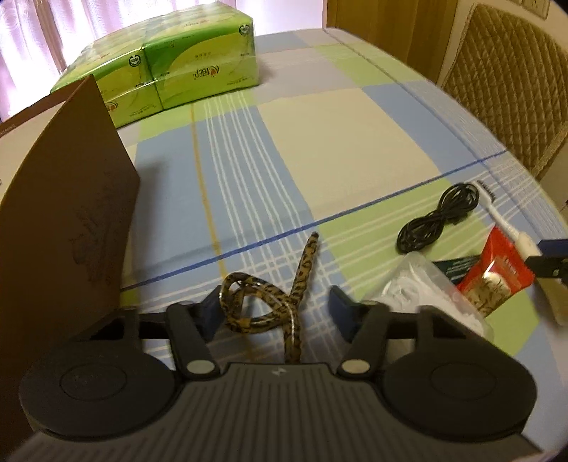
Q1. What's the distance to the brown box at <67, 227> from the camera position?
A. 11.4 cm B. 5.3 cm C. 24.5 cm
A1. A. 11.4 cm

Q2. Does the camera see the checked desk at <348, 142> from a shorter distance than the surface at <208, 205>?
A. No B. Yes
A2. A. No

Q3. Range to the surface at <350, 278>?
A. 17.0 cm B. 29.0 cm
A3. A. 17.0 cm

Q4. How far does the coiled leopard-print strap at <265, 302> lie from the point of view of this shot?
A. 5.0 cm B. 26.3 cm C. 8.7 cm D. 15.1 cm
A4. D. 15.1 cm

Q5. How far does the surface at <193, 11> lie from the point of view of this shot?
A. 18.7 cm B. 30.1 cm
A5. B. 30.1 cm

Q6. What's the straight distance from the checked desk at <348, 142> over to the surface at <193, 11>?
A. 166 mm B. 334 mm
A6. B. 334 mm

